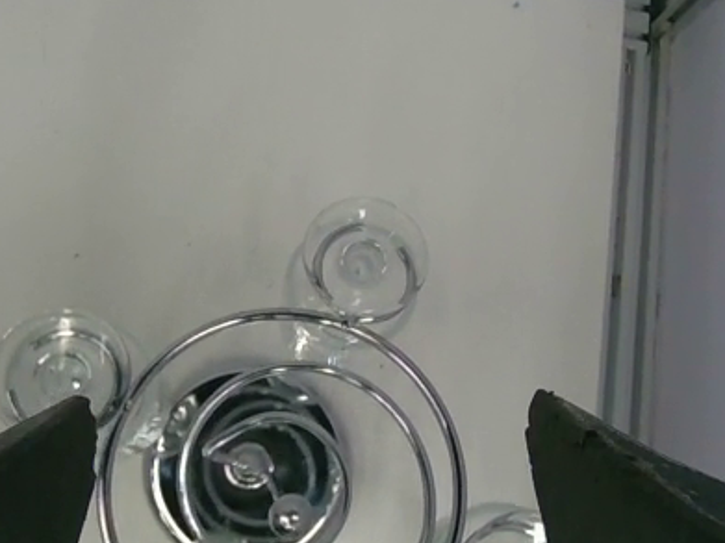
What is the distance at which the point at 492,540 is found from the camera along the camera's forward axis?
28.3 centimetres

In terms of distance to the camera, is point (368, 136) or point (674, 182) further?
point (674, 182)

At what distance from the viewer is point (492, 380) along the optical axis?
0.56 m

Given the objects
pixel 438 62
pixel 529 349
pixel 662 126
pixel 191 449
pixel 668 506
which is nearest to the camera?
pixel 668 506

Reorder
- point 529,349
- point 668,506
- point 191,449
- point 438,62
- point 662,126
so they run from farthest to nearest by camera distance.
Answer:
point 662,126, point 438,62, point 529,349, point 191,449, point 668,506

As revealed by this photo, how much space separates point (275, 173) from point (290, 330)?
126mm

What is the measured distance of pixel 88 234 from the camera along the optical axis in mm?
538

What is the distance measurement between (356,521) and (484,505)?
97mm

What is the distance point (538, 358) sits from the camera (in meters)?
0.57

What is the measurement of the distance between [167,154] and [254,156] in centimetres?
6.7

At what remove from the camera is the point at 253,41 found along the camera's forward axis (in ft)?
1.96

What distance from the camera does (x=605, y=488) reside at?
0.11m

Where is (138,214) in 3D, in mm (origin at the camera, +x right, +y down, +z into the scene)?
(-171, -43, 548)

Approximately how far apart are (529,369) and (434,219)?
0.14 meters

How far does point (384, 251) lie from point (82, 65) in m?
0.37

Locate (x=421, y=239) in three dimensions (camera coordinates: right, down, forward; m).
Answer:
(0.046, -0.024, 0.575)

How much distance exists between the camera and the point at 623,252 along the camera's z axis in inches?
24.27

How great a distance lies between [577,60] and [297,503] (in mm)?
438

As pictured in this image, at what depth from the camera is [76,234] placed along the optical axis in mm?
537

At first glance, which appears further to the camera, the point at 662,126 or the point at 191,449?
the point at 662,126

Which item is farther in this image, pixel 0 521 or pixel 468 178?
pixel 468 178

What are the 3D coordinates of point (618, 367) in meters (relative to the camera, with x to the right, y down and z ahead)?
(0.206, 0.078, 0.589)

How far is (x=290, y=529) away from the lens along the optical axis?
0.49m
